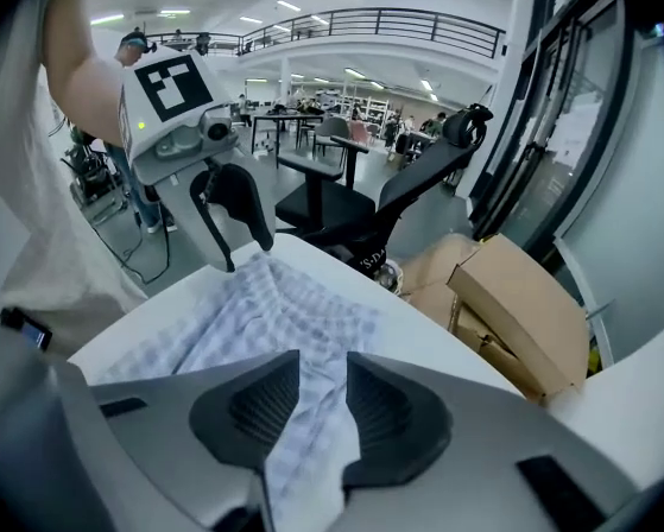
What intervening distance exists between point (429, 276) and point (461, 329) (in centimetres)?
22.2

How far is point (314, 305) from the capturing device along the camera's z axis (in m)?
0.20

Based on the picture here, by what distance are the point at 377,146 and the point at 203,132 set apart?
4.77 meters

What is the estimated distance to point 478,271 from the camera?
236 millimetres

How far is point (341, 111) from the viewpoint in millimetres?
3612

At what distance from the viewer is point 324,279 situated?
0.23 m

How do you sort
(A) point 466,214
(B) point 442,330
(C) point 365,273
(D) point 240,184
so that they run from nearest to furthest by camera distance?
(D) point 240,184, (B) point 442,330, (C) point 365,273, (A) point 466,214

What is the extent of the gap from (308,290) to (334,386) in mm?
109

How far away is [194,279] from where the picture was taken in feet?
0.62

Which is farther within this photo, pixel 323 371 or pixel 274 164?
pixel 274 164

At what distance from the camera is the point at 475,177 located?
237.8 cm

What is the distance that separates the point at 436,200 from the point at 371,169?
47.85 inches

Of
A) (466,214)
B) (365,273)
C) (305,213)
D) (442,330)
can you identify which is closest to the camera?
(442,330)

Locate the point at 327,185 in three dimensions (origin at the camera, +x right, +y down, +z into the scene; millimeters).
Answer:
(-27, -488, 1035)

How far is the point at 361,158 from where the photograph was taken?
126.43 inches

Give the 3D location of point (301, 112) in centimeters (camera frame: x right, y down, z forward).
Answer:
(-46.4, -241.9, 227.6)

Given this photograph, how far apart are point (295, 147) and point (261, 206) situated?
373.2 cm

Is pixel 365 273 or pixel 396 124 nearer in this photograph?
pixel 365 273

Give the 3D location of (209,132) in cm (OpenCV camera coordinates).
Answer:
(-10.1, -11.1, 10.9)

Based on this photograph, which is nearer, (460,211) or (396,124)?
(460,211)

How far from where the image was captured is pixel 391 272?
0.52 m

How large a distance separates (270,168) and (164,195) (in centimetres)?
272.5

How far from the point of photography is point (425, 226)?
6.135ft
